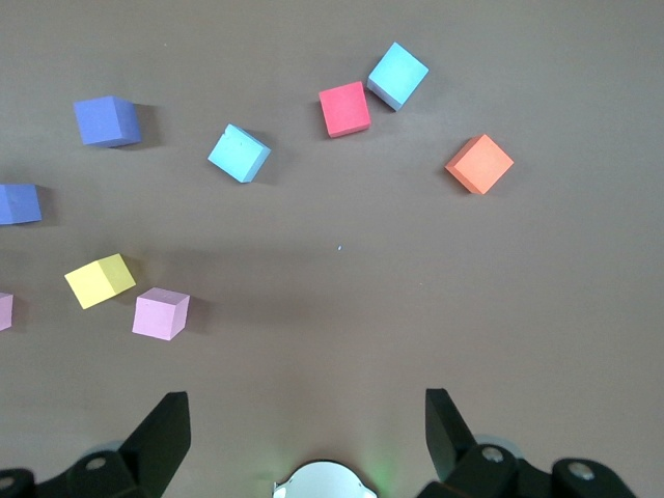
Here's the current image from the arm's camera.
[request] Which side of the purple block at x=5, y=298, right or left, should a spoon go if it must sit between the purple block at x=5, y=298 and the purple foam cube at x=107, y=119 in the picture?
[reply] right
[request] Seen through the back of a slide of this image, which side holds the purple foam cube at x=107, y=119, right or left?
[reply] right
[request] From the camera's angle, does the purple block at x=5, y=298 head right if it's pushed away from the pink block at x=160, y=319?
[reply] no
